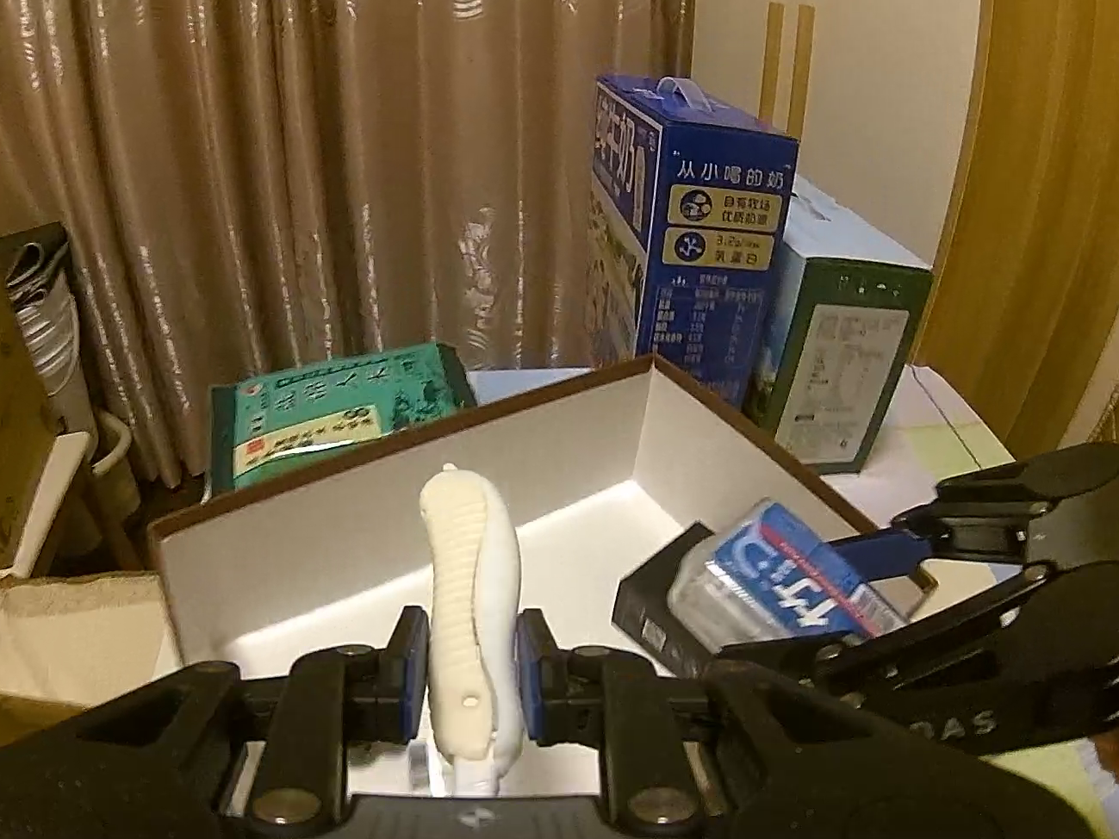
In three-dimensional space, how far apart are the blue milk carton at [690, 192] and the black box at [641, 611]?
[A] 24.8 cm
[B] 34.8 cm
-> A
